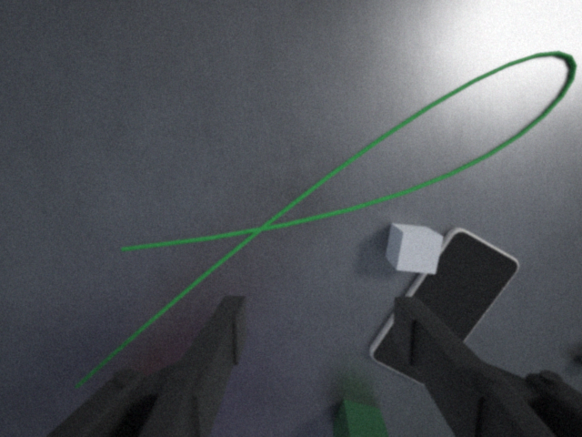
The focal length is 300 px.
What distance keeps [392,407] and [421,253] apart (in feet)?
0.603

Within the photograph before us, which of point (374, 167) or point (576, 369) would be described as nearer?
point (374, 167)

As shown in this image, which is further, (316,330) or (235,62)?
(316,330)

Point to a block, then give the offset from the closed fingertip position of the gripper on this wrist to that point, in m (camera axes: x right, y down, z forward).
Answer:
[414, 248], offset (0.088, -0.020, 0.108)

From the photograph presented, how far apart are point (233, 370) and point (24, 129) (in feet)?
0.962

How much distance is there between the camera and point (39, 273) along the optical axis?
291 mm

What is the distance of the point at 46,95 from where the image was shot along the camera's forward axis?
0.842 feet

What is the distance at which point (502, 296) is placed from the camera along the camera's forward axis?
0.931 feet

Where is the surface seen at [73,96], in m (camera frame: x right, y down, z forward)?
(-0.184, -0.103, 0.256)

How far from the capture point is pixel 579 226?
0.268 m

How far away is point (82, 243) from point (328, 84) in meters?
0.266

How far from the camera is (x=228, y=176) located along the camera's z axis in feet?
0.876

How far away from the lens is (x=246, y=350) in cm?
30.3

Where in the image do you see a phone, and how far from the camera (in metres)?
(453,292), 0.276 metres

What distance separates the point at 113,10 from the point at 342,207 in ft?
0.808

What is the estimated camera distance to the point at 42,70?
253 mm

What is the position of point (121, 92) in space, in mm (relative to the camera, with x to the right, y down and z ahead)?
(-143, -106, 255)

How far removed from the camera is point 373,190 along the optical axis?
26.6 cm
